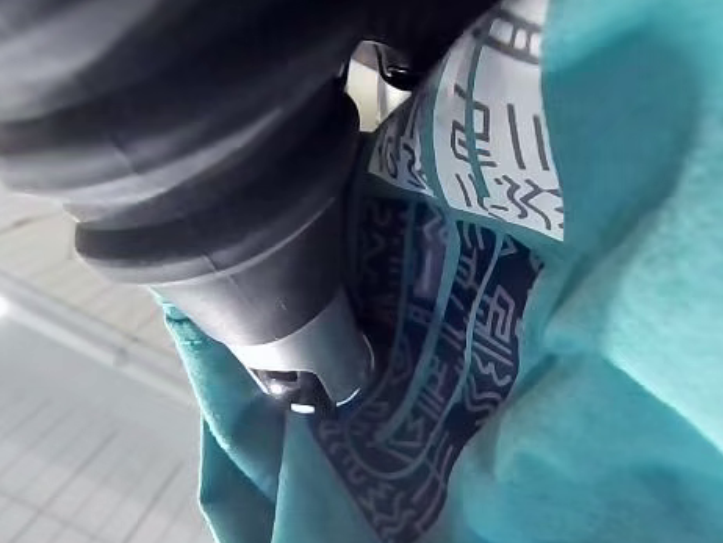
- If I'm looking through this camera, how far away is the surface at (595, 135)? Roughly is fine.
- about 2 inches
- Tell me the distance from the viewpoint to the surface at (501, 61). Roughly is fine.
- about 2 inches
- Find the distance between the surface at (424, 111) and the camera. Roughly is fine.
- about 3 inches
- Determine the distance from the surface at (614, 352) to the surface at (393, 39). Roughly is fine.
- about 2 inches
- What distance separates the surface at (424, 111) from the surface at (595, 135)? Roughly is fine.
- about 1 inch
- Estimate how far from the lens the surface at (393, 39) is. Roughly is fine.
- about 3 inches
